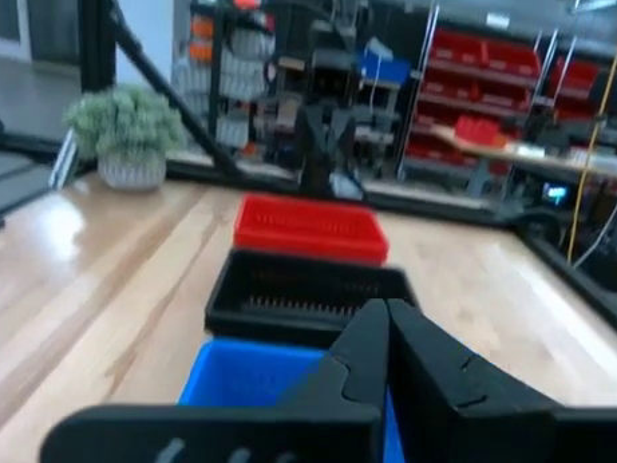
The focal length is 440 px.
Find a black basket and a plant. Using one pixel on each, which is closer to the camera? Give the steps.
Black basket: pixel (288, 299), depth ≈ 39.5 cm
Plant: pixel (123, 121), depth ≈ 56.9 cm
Comparison: 39.5 < 56.9
Closer to the camera: black basket
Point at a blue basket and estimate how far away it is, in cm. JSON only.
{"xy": [246, 372], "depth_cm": 25.3}
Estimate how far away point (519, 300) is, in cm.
53.1
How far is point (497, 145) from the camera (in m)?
2.539
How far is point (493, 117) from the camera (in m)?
4.447
